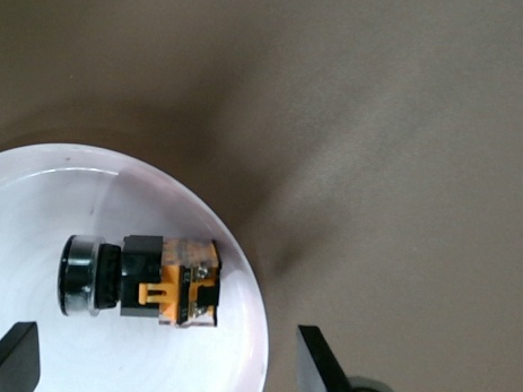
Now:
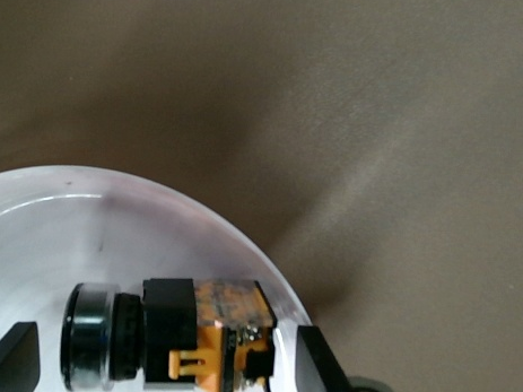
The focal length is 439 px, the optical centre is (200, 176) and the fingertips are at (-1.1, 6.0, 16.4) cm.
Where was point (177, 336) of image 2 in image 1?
[145, 273]
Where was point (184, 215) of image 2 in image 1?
[158, 186]
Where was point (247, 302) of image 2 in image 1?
[202, 252]
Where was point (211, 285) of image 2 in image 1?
[177, 241]
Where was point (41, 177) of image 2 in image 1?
[44, 154]
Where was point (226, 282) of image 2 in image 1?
[189, 240]
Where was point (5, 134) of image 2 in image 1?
[18, 120]
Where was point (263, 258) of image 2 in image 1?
[217, 220]
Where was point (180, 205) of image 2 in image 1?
[155, 177]
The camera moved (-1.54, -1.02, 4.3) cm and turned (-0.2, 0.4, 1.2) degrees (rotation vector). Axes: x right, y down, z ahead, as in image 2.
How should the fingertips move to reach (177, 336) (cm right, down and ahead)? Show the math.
Same point in image 1: (145, 273)
Lens distortion: small
With the camera's turn undone = (145, 273) rotated by (0.2, -0.4, -1.2) degrees = (144, 273)
Shift in y = 273 − 336 = -63 px
Pixels from centre = 273 − 176 = 97 px
Depth = (focal length × move down − pixels from centre × move ahead) / shift = (439 × (-1.02) − 97 × 4.3) / (-63) = (-447.78 − 417.1) / (-63) = -864.88 / (-63) = 13.7 cm
Right of the camera = (x − centre x) × depth / focal length = (177 − 200) × 13.7 / 439 = -0.7 cm
Down from the camera = (y − centre y) × depth / focal length = (336 − 176) × 13.7 / 439 = 5.0 cm
Offset = (right, down, depth) − fingertips = (-0.7, 5.0, 13.7) − (-1.1, 6.0, 16.4) = (0.4, -1.0, -2.7) cm
Between the fingers? maybe
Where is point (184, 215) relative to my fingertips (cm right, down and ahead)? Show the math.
Same point in image 1: (158, 186)
Lens distortion: small
With the camera's turn undone = (158, 186) rotated by (0.2, -0.4, -1.2) degrees = (155, 185)
Shift in y = 185 − 215 = -30 px
Pixels from centre = 185 − 176 = 9 px
Depth = (focal length × move down − pixels from centre × move ahead) / shift = (439 × (-1.02) − 9 × 4.3) / (-30) = (-447.78 − 38.7) / (-30) = -486.48 / (-30) = 16.2 cm
Right of the camera = (x − centre x) × depth / focal length = (184 − 200) × 16.2 / 439 = -0.6 cm
Down from the camera = (y − centre y) × depth / focal length = (215 − 176) × 16.2 / 439 = 1.4 cm
Offset = (right, down, depth) − fingertips = (-0.6, 1.4, 16.2) − (-1.1, 6.0, 16.4) = (0.5, -4.6, -0.2) cm
Between the fingers? no
